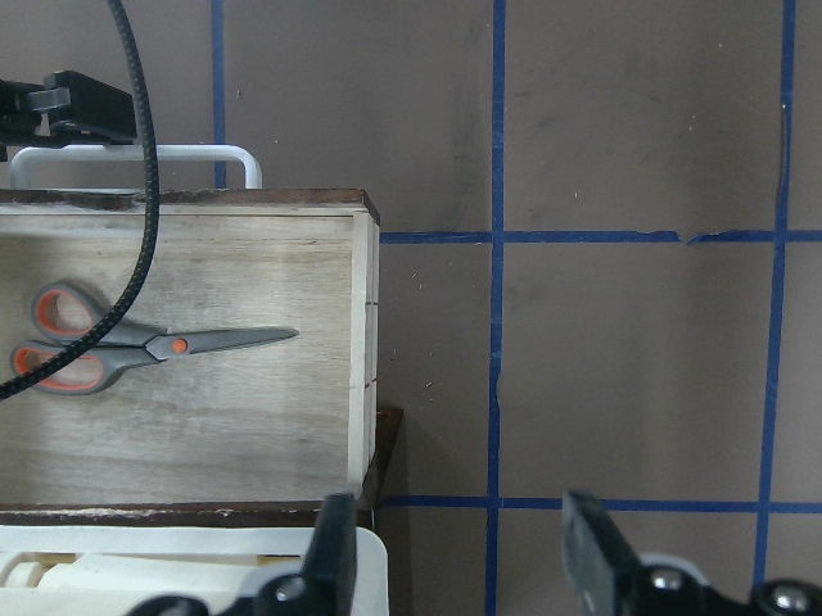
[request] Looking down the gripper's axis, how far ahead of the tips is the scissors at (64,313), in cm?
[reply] 26.9 cm
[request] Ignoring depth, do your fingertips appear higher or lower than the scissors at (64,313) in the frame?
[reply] lower
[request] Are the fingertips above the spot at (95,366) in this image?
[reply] no
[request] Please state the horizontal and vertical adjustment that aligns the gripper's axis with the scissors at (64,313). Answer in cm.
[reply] 26.5 cm left, 2.7 cm up
